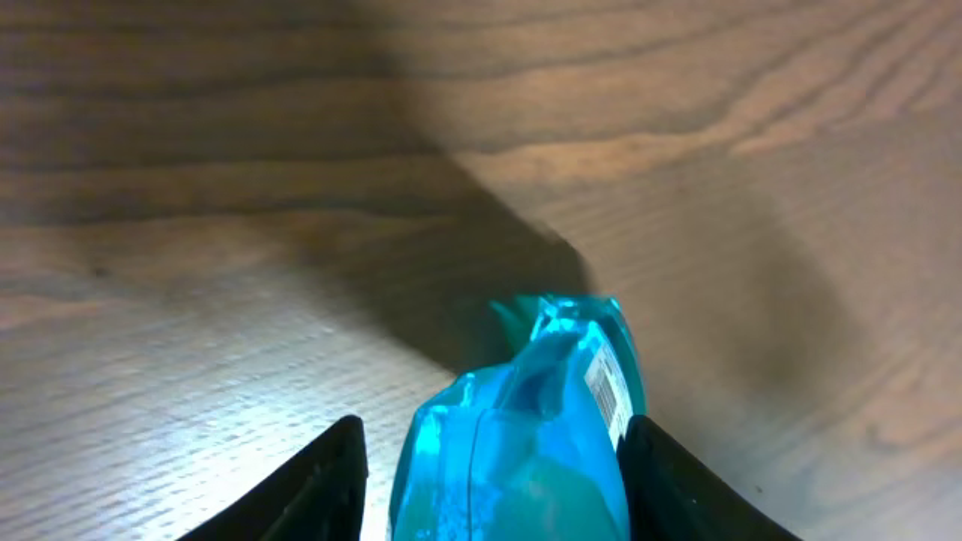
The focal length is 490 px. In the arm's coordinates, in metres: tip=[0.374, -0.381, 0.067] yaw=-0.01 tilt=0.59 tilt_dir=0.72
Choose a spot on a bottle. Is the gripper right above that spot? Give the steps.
Bottle: pixel (519, 438)
Where the gripper would land: (479, 443)
Error right in the image ≈ -0.001 m
Error up in the image ≈ 0.008 m
Image right, in the arm's axes = (cos(yaw), sin(yaw)) = (cos(-0.01), sin(-0.01)) = (1.000, -0.010)
Image up, in the arm's axes = (-sin(yaw), cos(yaw)) = (0.010, 1.000)
Move = error right · image right + error up · image up = -0.001 · (1.000, -0.010) + 0.008 · (0.010, 1.000) = (-0.001, 0.008) m
New position = tip + move = (0.374, -0.381) + (-0.001, 0.008) = (0.373, -0.373) m
Length of the move = √((-0.001)² + 0.008²) = 0.008 m
Lined up (within 0.02 m)? 0.008 < 0.02, so yes
